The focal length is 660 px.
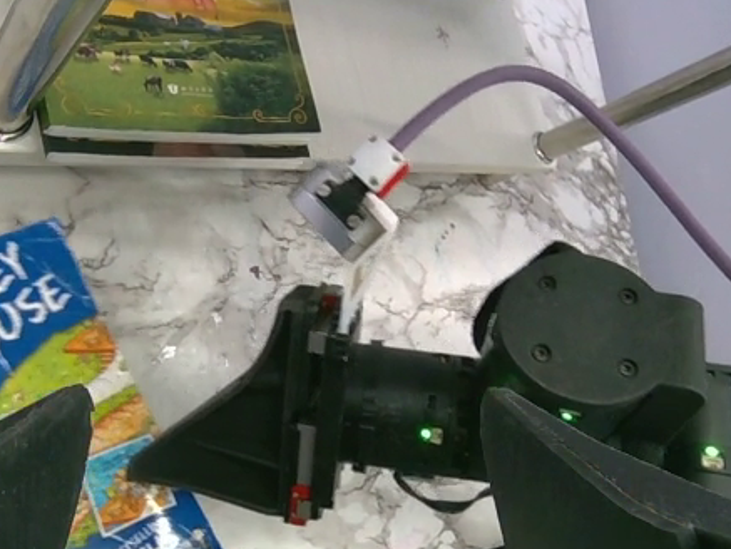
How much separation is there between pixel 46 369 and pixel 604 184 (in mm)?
722

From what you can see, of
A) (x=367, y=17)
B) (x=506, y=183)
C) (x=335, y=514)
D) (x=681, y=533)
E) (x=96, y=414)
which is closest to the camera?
(x=681, y=533)

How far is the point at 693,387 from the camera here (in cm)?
21.2

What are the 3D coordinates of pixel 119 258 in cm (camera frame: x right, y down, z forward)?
(-13.9, -0.9, 36.2)

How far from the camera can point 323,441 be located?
0.897 feet

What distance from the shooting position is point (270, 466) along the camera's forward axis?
0.296 meters

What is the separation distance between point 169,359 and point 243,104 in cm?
14.7

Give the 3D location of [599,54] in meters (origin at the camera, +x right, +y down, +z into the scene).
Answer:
(0.323, -0.304, 0.956)

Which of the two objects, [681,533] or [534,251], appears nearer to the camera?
[681,533]

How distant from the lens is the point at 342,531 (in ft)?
1.377

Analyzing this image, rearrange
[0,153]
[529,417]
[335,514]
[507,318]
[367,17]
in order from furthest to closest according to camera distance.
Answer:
[367,17], [335,514], [0,153], [507,318], [529,417]

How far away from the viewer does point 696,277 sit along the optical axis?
2.732 ft

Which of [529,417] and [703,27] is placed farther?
[703,27]

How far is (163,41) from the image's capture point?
1.036 feet

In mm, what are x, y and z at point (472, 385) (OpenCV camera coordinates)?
(45, 47, 280)

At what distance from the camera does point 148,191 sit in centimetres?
38.7

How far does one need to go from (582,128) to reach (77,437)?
0.524 meters

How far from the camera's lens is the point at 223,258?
412 mm

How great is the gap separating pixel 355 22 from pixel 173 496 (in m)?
0.331

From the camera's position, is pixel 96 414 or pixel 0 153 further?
pixel 96 414

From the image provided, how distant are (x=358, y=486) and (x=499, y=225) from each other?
0.312 m

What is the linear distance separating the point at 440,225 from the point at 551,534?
1.588ft

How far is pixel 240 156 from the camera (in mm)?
342
